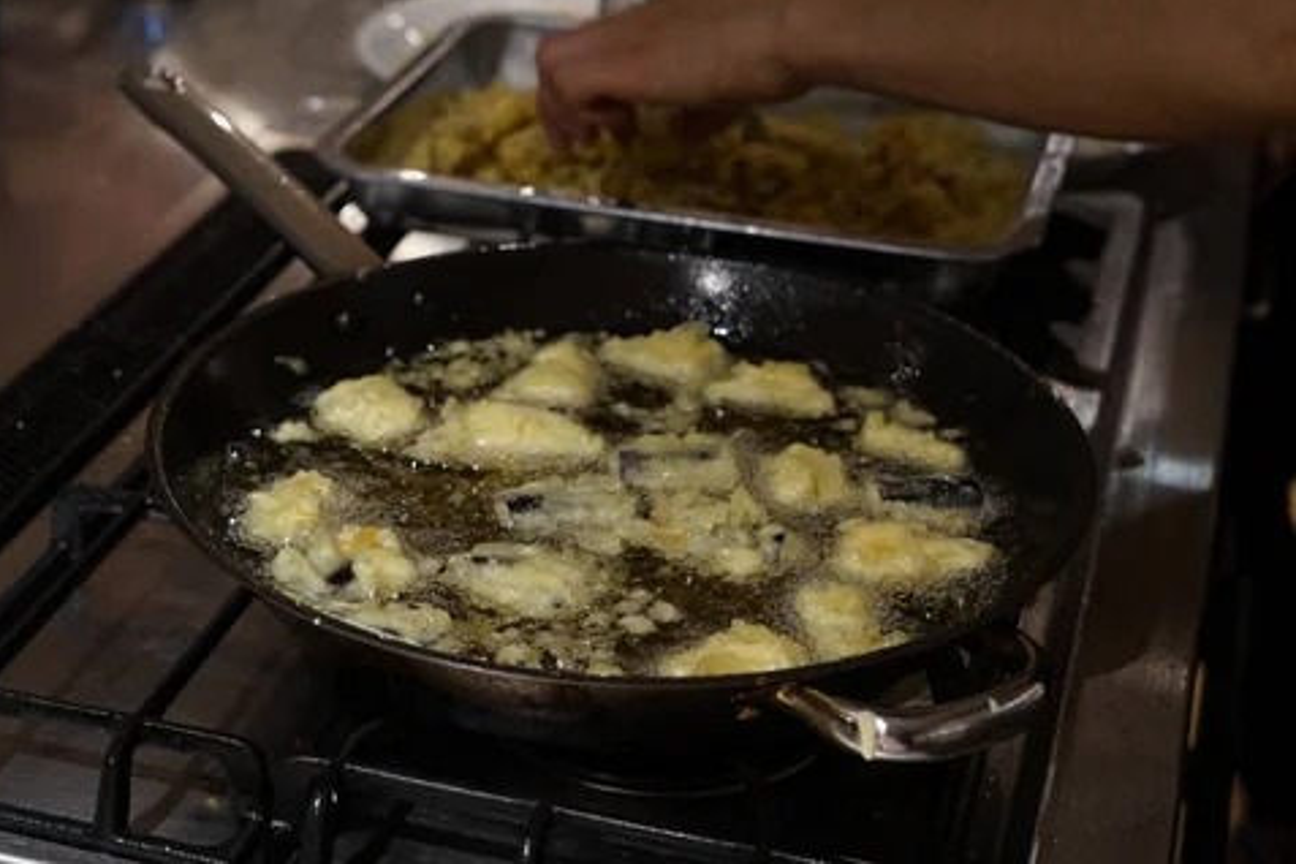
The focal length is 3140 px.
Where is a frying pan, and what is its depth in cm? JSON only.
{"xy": [618, 300], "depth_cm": 122.1}
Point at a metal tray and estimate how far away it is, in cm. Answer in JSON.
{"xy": [656, 226], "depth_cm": 126.5}
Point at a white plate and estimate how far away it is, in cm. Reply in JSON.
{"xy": [465, 6], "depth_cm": 161.2}
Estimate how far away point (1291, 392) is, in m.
1.632
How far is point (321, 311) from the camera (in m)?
1.172
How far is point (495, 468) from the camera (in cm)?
111.1
